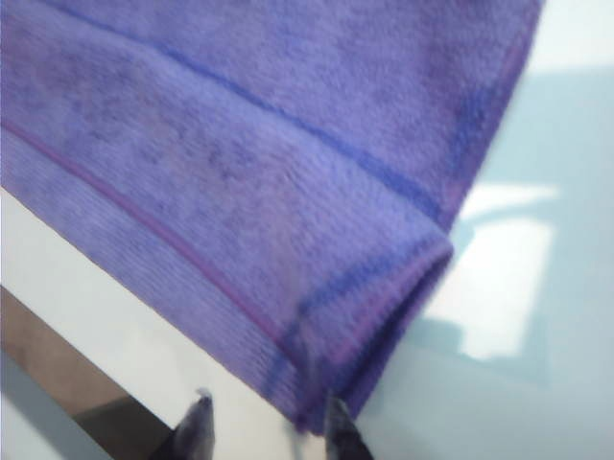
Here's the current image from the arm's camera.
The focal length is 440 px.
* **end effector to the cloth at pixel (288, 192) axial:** 5.9 centimeters.
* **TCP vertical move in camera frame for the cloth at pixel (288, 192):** Up.
